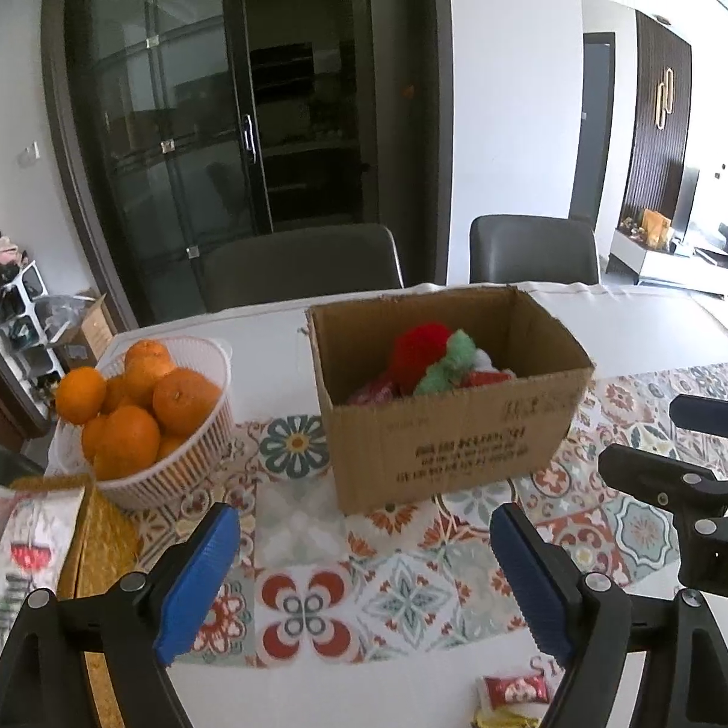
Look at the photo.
The brown cardboard box at <447, 434> or the red plush at <420, 352>, which one is longer in real life?
Answer: brown cardboard box
To move the red plush at <420, 352> onto the spot where the brown cardboard box at <447, 434> is, which way and how far in camera left/right, up/down and forward/back? Measure in centimeters. Roughly is fine. Positive means right and down and forward.
Answer: (1, 7, -5)
For the red plush at <420, 352> to reach the location of the green plush at <447, 367>, what distances along the camera's left/right, up/down and forward/back are needed? Measure in centimeters. Roughly is fine. Count right and down and forward as positive.
Answer: (2, 2, -2)
